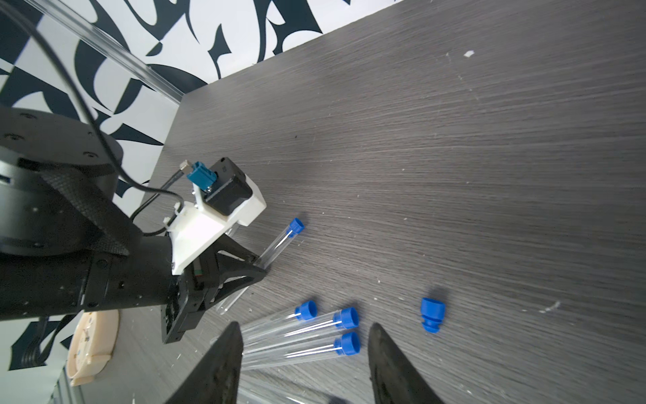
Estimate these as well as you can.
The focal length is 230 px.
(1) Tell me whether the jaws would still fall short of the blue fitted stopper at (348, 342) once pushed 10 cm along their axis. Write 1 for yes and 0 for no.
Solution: 0
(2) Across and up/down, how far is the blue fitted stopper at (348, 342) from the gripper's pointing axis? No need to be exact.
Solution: right by 3 cm; down by 10 cm
